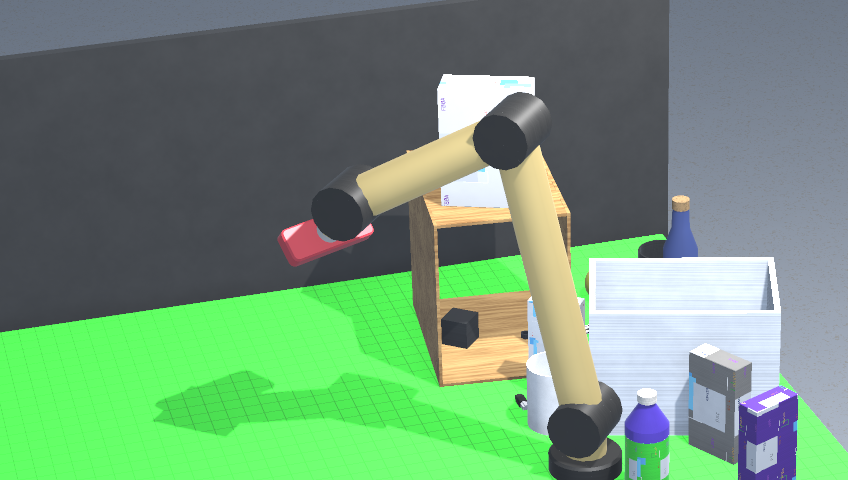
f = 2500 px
Find the distance between the cube at (x=460, y=328) and the bottle at (x=646, y=440). Report lengths in cm. 59 cm.
Depth of the spot at (x=790, y=370) from the viewer? Report lengths in cm. 551 cm.
Estimate the camera's range to the bottle at (x=646, y=440). Report lengths in cm. 378 cm.
Distance, the spot at (x=718, y=359) to the box at (x=717, y=400)? Report lengths in cm. 7 cm.
What depth would a depth sensor at the camera report for the cube at (x=460, y=328)? Report lengths in cm. 428 cm.
How far are the spot at (x=176, y=462) and the spot at (x=514, y=303) from each other? Report lengths in cm. 76 cm.
